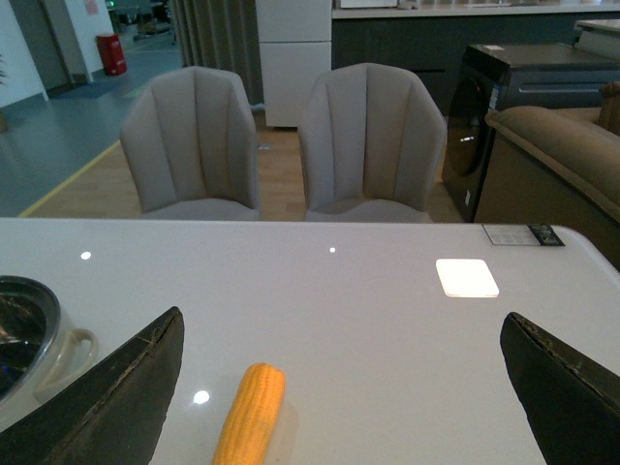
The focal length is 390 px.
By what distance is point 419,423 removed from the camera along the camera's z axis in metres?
0.433

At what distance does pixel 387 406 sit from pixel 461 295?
0.249 metres

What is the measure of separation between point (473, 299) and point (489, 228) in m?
0.228

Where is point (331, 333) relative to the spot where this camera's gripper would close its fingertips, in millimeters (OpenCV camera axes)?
(23, 115, 450)

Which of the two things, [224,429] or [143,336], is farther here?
[224,429]

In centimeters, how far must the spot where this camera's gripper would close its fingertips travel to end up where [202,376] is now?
43.4

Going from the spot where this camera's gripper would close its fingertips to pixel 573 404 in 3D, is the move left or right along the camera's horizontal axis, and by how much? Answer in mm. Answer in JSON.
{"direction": "right", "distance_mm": 45}

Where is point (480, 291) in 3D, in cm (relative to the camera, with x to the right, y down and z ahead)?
(27.8, 8.8, 62.6)

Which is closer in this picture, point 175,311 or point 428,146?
point 175,311

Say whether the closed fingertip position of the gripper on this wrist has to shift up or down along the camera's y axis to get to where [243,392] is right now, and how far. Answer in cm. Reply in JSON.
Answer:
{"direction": "down", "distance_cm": 14.3}

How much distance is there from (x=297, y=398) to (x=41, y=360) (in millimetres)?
266

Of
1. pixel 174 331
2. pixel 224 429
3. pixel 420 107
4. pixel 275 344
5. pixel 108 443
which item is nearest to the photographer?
pixel 108 443

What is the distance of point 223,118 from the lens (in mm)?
1235

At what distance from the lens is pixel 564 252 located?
712 mm

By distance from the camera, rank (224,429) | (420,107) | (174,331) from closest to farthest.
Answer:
(174,331) < (224,429) < (420,107)

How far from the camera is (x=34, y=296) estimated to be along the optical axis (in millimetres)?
423

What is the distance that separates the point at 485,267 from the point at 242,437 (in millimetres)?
505

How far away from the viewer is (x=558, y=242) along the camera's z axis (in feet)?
2.389

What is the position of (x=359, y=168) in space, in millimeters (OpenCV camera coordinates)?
(167, -233, 1302)

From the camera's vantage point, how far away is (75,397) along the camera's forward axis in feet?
0.222

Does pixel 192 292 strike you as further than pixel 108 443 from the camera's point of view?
Yes

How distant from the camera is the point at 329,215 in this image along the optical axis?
1327mm

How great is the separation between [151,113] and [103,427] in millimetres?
1319

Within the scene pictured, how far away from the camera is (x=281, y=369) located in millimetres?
492

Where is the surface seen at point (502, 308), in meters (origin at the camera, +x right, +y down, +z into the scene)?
(0.296, 0.110, 0.592)

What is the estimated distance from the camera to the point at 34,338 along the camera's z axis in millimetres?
449

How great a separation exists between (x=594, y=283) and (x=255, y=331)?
0.566 metres
